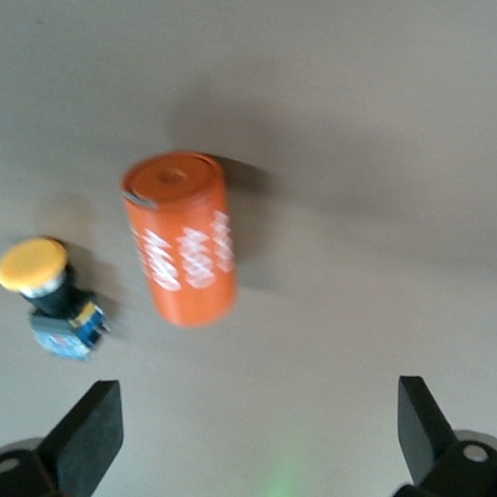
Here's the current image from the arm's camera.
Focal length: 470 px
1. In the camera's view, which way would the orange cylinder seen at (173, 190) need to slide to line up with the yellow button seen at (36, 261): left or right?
left
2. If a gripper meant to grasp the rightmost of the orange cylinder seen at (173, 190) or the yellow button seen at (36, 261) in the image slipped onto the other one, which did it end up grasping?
the yellow button
